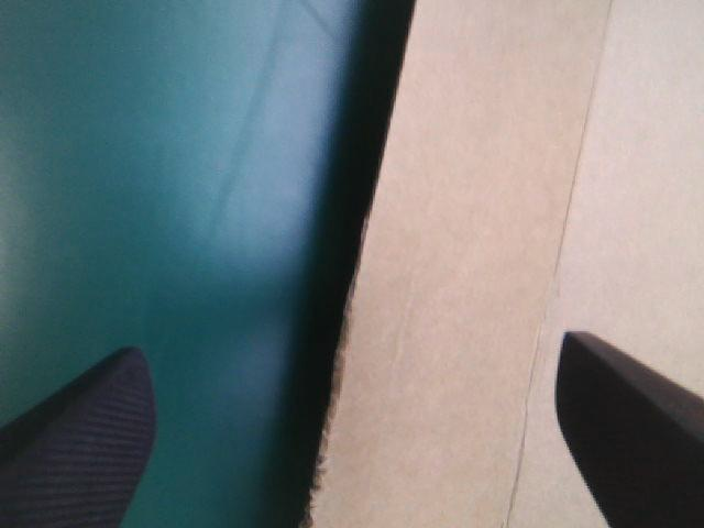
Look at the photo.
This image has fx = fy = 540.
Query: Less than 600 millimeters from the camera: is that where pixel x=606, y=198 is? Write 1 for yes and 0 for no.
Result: 1
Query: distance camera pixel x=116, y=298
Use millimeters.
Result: 171 millimeters
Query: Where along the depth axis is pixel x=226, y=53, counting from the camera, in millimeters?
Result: 178 millimeters
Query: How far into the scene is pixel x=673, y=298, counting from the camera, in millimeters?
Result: 250 millimeters
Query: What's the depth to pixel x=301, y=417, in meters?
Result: 0.19 meters
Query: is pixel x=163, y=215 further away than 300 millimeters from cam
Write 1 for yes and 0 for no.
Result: 0
